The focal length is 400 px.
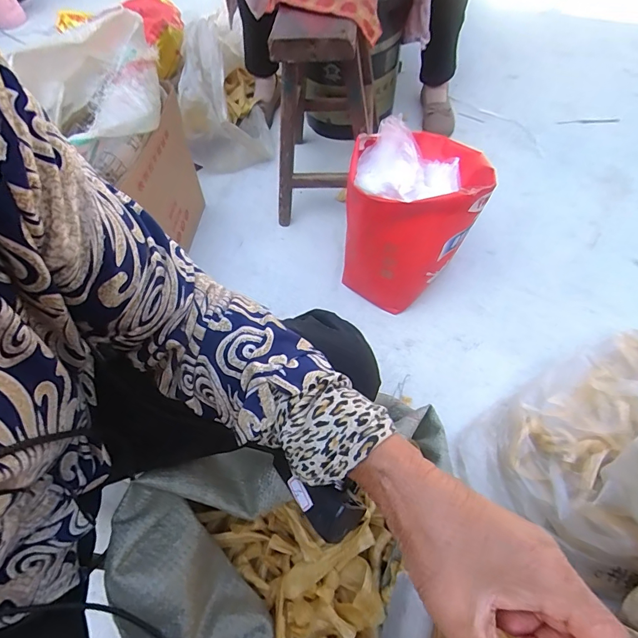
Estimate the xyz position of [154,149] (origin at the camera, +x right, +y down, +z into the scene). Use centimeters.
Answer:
(-30.8, -31.6, 74.5)

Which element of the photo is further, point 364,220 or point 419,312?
point 419,312

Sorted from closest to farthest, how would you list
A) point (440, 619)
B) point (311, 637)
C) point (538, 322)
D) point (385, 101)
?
point (440, 619)
point (311, 637)
point (538, 322)
point (385, 101)

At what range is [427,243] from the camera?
0.71m

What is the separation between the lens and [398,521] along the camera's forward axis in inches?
8.16

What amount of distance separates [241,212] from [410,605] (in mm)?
951

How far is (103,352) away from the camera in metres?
0.36

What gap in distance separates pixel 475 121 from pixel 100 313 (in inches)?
51.41

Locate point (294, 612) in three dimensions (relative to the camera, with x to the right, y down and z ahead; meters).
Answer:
(-0.028, 0.328, 0.429)

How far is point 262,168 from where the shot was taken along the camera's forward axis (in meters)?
1.11

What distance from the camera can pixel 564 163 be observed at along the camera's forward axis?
1100 mm

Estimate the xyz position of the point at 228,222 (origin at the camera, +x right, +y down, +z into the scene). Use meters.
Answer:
(-0.239, -0.254, 1.048)

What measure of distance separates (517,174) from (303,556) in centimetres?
107.4

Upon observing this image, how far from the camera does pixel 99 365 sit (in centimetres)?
36.0

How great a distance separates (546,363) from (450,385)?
0.625 ft

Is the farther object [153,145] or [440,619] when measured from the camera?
[153,145]

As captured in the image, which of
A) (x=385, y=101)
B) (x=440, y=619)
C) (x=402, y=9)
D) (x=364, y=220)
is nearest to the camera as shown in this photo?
(x=440, y=619)

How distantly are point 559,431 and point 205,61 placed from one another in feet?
3.73

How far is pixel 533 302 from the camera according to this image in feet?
2.91

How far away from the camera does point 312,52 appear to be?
65.7 cm

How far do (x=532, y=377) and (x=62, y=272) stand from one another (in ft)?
2.66

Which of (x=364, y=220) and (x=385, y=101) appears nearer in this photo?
(x=364, y=220)

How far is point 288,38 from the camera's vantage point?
0.67 m
